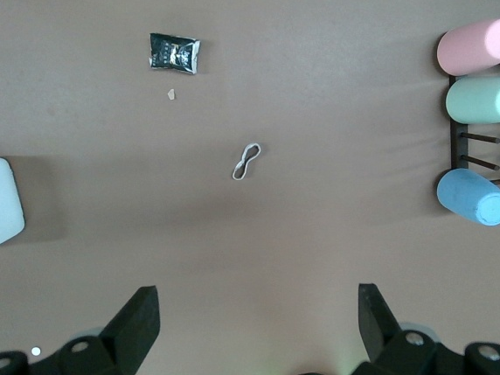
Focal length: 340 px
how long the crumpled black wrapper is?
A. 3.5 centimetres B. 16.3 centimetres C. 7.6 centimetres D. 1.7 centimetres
C
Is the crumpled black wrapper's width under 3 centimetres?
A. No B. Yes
A
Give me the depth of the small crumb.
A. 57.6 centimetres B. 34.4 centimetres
A
